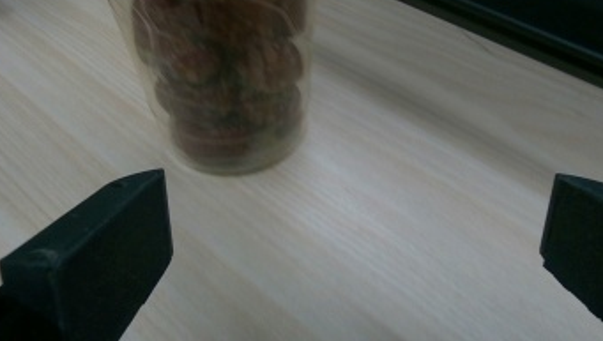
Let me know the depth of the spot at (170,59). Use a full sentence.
In this image, the depth of the spot at (170,59) is roughly 4.8 inches.

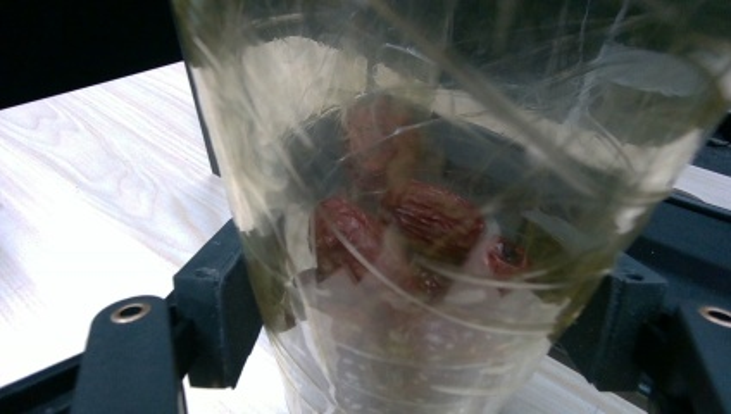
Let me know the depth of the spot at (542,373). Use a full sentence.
In this image, the depth of the spot at (542,373) is roughly 7.5 inches.

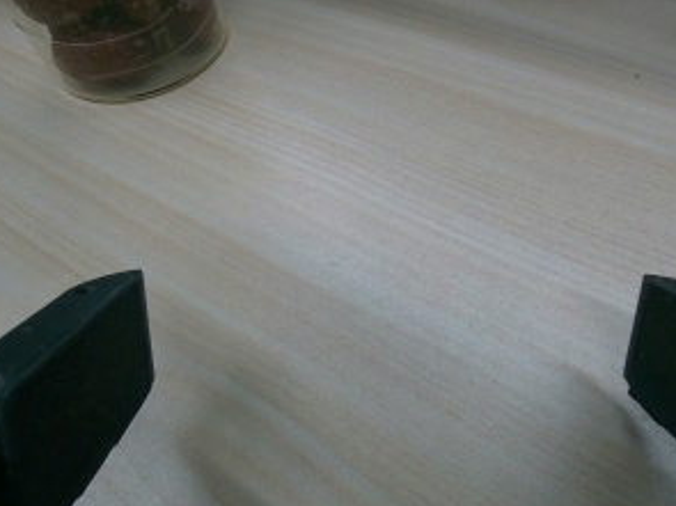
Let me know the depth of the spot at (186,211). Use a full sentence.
In this image, the depth of the spot at (186,211) is roughly 5.4 inches.

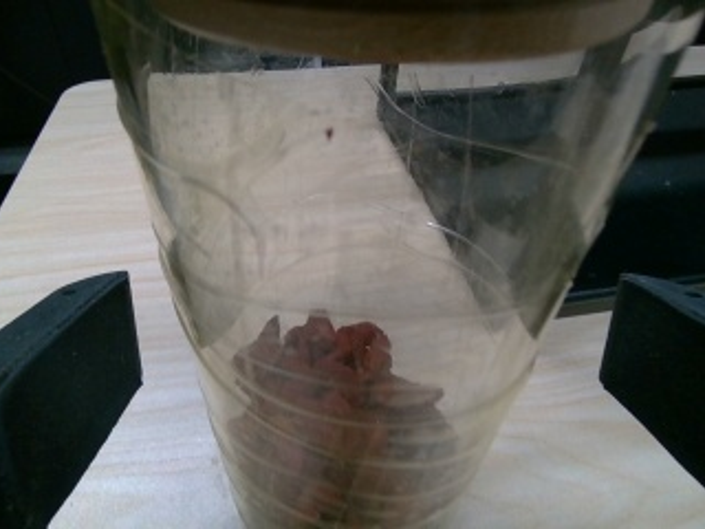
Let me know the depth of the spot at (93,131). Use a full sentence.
In this image, the depth of the spot at (93,131) is roughly 12.5 inches.

